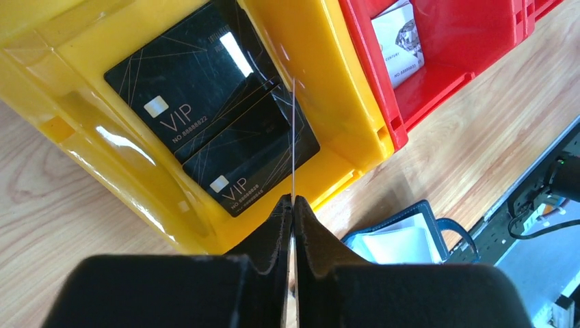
Prompt: Need depth of the point at [93, 196] from the camera. In cm, please. Tell me briefly.
Response: The point at [93, 196] has a depth from the camera of 17.6 centimeters.

Prompt: At what distance from the camera does the point at [429, 86] appear? In cm, please. Tell me briefly.
Response: The point at [429, 86] is at a depth of 23.4 centimeters.

Prompt: The point at [262, 98] vs the point at [167, 205]: is the first one farther from the camera? Return a boolean.
Response: true

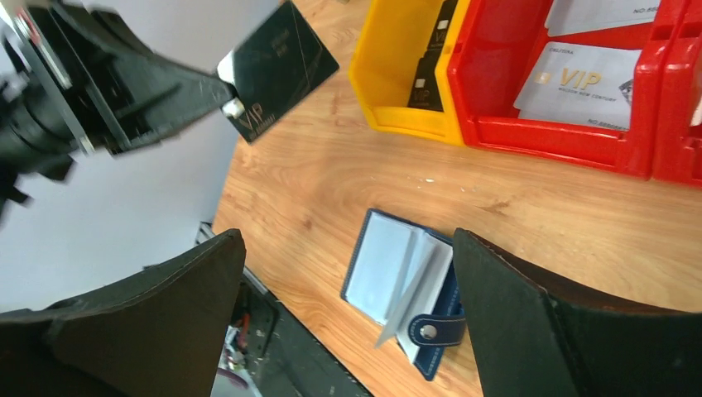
Prompt: Need depth of the point at [483, 287] from the camera. In cm, please. Tell me briefly.
Response: The point at [483, 287] has a depth from the camera of 10.8 centimeters.

Prompt: At what distance from the camera does the point at [409, 19] appear? In cm, please. Tell me briefly.
Response: The point at [409, 19] is at a depth of 35.8 centimeters.

Prompt: The point at [206, 373] vs the point at [445, 75]: is the first one farther from the camera? Return a boolean.
Response: false

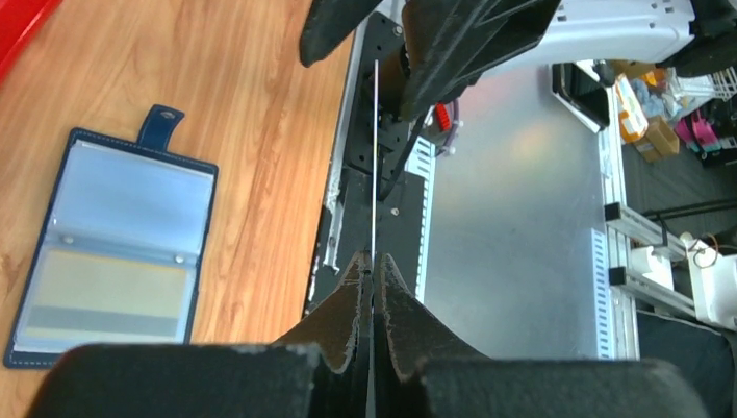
Prompt: Need depth of the point at [503, 253] from the camera. In cm, please. Tell me briefly.
Response: The point at [503, 253] has a depth from the camera of 55.9 centimeters.

Prompt: At what distance from the camera does the point at [528, 324] appear? In cm, please. Tell me briefly.
Response: The point at [528, 324] is at a depth of 55.5 centimeters.

Prompt: The point at [573, 235] vs the point at [126, 28]: is the first one farther from the camera? Return a boolean.
Response: true

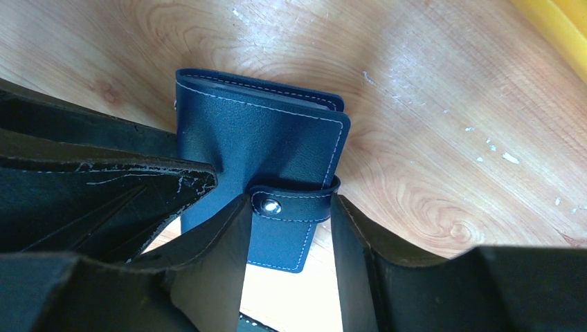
Prompt: Need depth of the point at [284, 300] from the camera. In cm, please. Tell me briefly.
Response: The point at [284, 300] has a depth from the camera of 22.2 centimeters.

Prompt: At what distance from the camera does the point at [78, 122] appear? In cm, please. Tell me briefly.
Response: The point at [78, 122] is at a depth of 11.3 centimeters.

Prompt: The point at [402, 188] vs the point at [423, 47]: is the first one farther from the camera? Return a boolean.
Response: true

